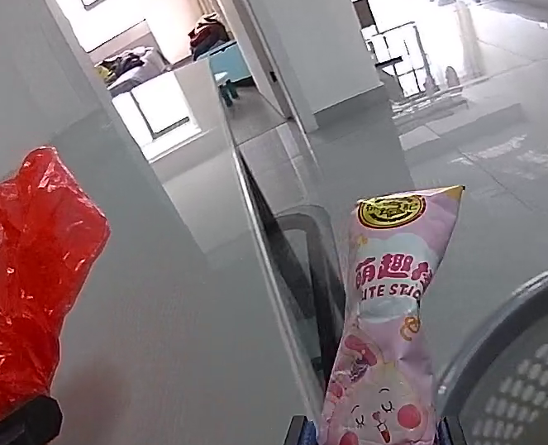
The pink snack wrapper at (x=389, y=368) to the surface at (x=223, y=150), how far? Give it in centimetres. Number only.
42.6
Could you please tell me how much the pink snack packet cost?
I'm sorry, but I can't tell its price from the photo.
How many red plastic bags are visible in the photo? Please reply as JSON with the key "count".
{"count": 1}
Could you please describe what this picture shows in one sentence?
A gripper's view of a glossy grey surface indoors shows a pink snack packet with a cartoon face near the jaws, a red plastic bag on the left, part of a grey perforated basket on the right, and a bright room in the background.
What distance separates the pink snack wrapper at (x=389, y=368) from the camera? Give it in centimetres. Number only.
10.7
